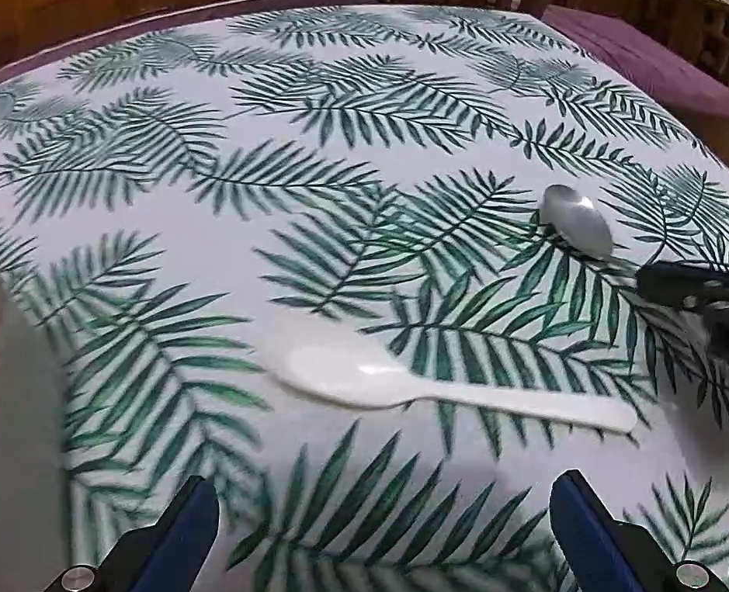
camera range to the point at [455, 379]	187 mm
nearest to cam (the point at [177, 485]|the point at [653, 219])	the point at [177, 485]
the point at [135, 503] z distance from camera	148 mm
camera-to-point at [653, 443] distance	168 mm
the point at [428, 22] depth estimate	502 mm
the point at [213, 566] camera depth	135 mm
